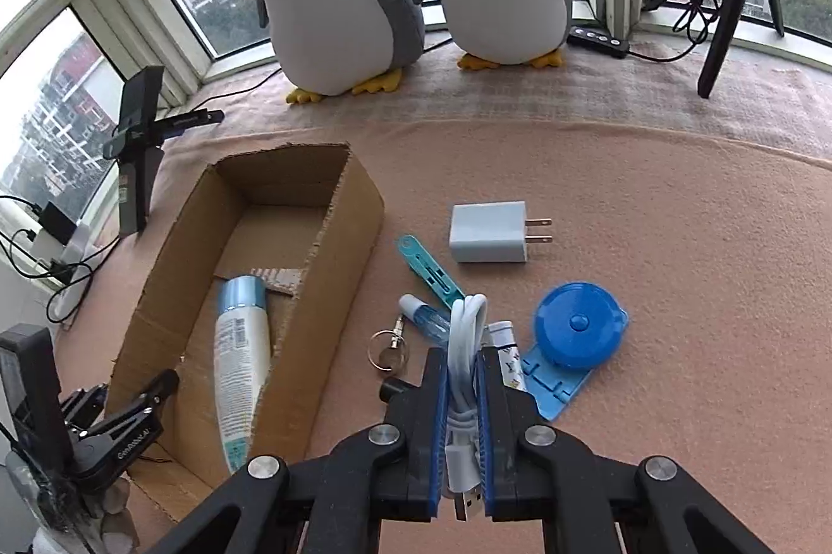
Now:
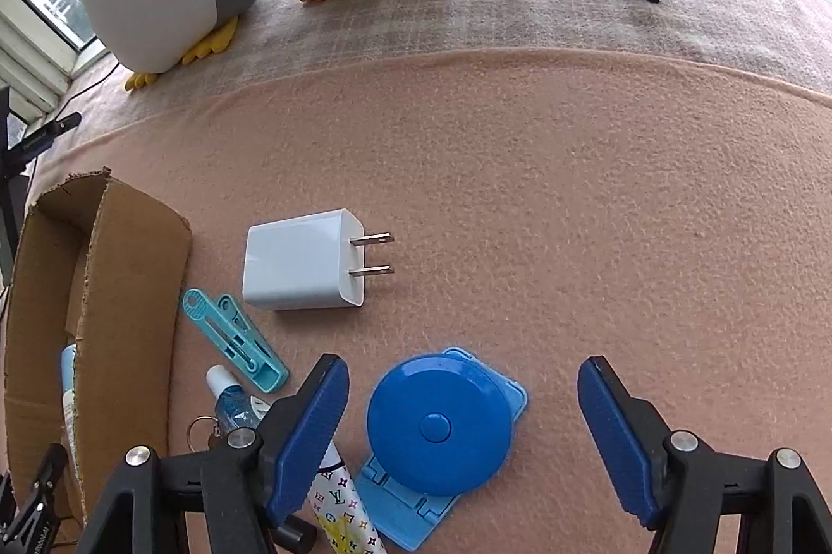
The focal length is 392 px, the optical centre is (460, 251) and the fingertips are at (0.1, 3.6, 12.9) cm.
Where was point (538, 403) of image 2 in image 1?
[634, 324]
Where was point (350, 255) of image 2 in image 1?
[525, 229]
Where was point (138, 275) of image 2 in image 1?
[355, 224]
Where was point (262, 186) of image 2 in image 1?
[446, 187]
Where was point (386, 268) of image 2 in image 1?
[549, 238]
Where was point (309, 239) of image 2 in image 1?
[501, 215]
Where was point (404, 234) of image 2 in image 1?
[554, 224]
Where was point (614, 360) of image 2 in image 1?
[677, 303]
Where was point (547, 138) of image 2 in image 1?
[637, 179]
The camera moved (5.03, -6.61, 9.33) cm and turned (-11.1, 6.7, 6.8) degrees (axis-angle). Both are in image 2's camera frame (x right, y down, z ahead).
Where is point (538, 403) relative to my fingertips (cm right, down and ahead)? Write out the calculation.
In image 1: (634, 324)
Lens distortion: small
With the camera's turn undone = (634, 324) rotated by (11.1, -6.7, -6.8) degrees = (582, 229)
Disparity in y = 229 - 403 = -174 px
Pixels from centre = 229 - 251 = -22 px
Depth = (focal length * move down - pixels from centre * move ahead) / disparity = (392 * (-6.61) - (-22) * 9.33) / (-174) = (-2591.12 - (-205.26)) / (-174) = -2385.86 / (-174) = 13.7 cm
Right of the camera ~ 2.9 cm
Down from the camera ~ 5.7 cm
Offset = (right, down, depth) - fingertips = (2.9, 5.7, 13.7) - (0.1, 3.6, 12.9) = (2.8, 2.1, 0.8) cm
Between the fingers? no
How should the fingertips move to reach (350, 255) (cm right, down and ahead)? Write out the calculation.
In image 1: (525, 229)
Lens distortion: small
With the camera's turn undone = (525, 229) rotated by (11.1, -6.7, -6.8) degrees = (472, 147)
Disparity in x = 472 - 350 = 122 px
Pixels from centre = 472 - 460 = 12 px
Depth = (focal length * move right - pixels from centre * move ahead) / disparity = (392 * 5.03 - 12 * 9.33) / 122 = (1971.76 - 111.96) / 122 = 1859.8 / 122 = 15.2 cm
Right of the camera = (x - centre x) * depth / focal length = (350 - 460) * 15.2 / 392 = -4.3 cm
Down from the camera = (y - centre y) * depth / focal length = (255 - 251) * 15.2 / 392 = 0.2 cm
Offset = (right, down, depth) - fingertips = (-4.3, 0.2, 15.2) - (0.1, 3.6, 12.9) = (-4.4, -3.4, 2.3) cm
Between the fingers? no
